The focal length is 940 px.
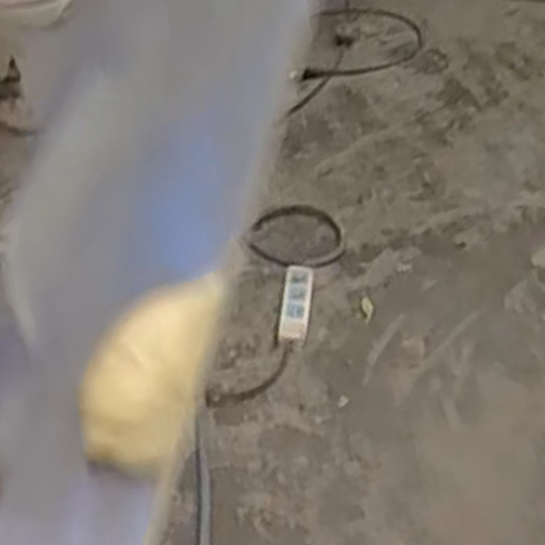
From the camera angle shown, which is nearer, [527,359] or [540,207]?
[527,359]

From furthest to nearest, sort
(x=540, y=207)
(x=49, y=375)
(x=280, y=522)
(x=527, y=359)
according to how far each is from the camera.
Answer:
(x=540, y=207) → (x=527, y=359) → (x=280, y=522) → (x=49, y=375)

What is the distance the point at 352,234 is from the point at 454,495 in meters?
0.607

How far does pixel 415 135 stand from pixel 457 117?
0.332ft

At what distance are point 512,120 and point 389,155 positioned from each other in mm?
268

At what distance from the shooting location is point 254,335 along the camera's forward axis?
175.7 cm

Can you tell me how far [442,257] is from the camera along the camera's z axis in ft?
6.262

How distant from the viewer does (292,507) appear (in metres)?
1.548

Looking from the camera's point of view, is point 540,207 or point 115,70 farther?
point 540,207

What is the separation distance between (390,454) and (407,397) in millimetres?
120

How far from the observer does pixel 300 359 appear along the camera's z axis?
1.731 meters

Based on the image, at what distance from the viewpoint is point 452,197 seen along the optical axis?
2021mm

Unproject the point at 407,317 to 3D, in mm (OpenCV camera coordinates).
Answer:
(252, 87, 1794)

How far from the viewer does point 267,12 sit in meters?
0.362

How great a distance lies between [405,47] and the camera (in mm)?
2329

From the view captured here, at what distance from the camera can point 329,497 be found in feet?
5.121

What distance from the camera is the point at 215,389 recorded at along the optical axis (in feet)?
5.518

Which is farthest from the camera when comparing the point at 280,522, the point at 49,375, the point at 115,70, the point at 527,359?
the point at 527,359

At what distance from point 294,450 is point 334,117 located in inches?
33.72

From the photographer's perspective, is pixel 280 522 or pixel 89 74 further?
pixel 280 522

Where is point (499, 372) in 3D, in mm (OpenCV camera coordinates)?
(404, 181, 1710)

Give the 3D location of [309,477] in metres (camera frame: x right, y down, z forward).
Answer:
(0.063, 0.349, 1.585)

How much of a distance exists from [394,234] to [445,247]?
107 millimetres
